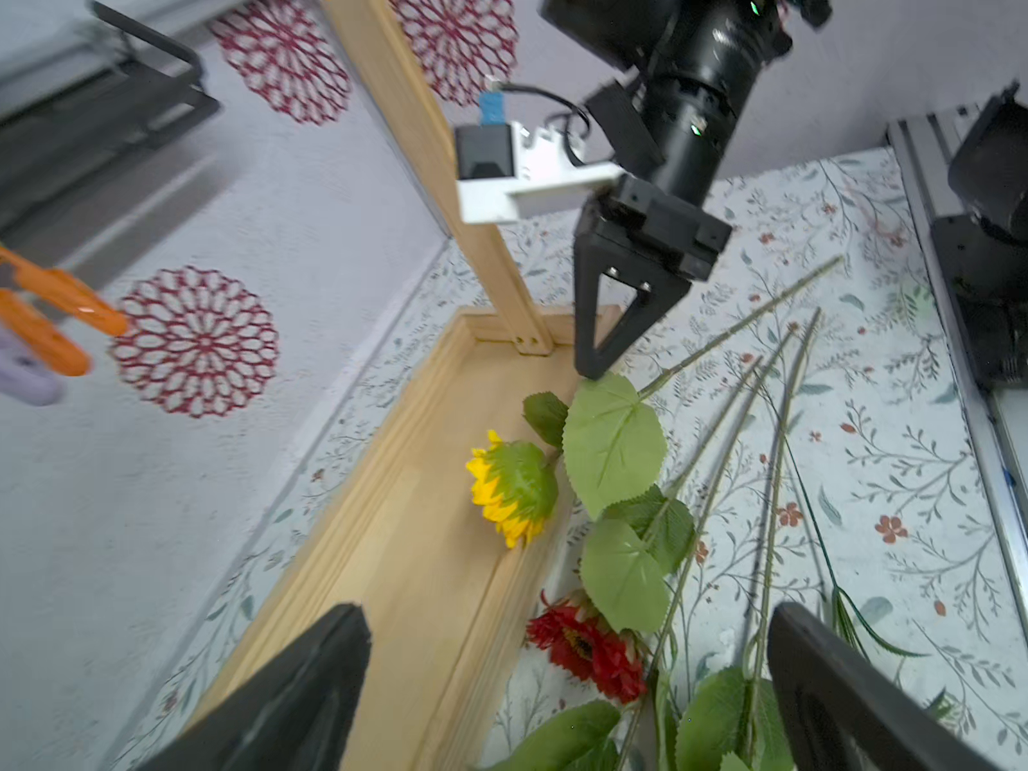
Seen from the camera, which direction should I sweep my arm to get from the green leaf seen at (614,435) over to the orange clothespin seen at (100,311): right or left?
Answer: left
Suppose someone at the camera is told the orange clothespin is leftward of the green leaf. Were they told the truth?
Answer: yes
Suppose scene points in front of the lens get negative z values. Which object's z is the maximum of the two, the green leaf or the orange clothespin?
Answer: the green leaf
